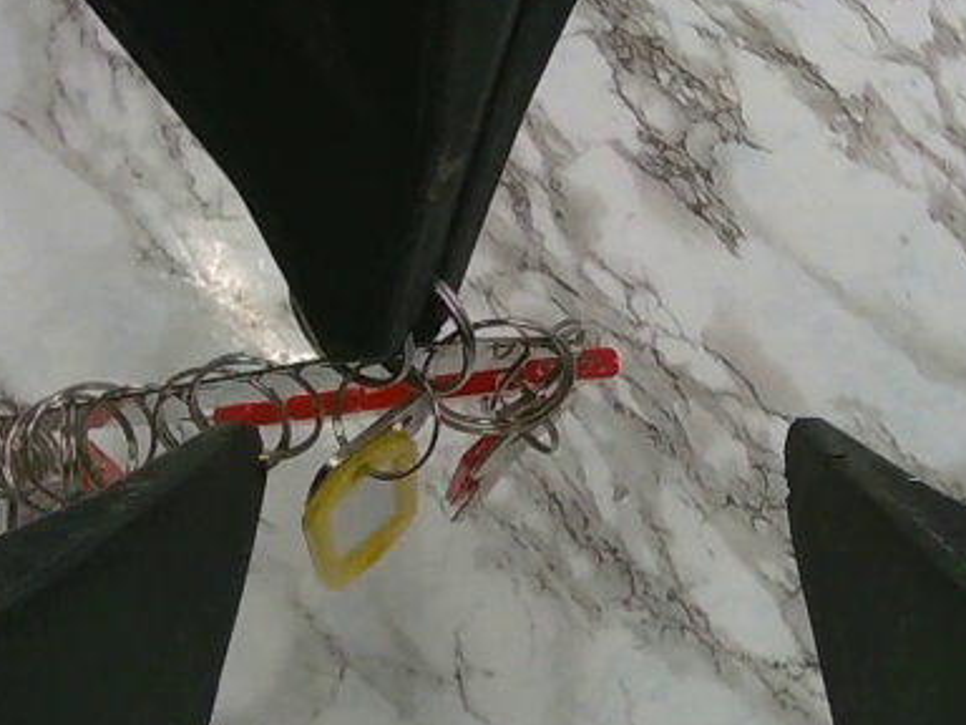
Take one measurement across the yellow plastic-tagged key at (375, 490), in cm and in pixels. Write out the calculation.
Actual size ≈ 2.4 cm
Opposite edges: (310, 556), (415, 451)
Size in the image = sqrt((415 - 310)^2 + (556 - 451)^2) = 148 px
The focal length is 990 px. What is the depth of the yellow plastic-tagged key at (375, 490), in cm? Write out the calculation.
Distance from the camera = focal length * actual size / size in the image = 990 * 2.4 / 148 = 16.1 cm
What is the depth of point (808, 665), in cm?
35.7
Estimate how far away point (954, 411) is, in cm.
41.1
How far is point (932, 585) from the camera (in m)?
0.093
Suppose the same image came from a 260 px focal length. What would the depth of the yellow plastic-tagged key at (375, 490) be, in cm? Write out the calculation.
Distance from the camera = focal length * actual size / size in the image = 260 * 2.4 / 148 = 4.2 cm
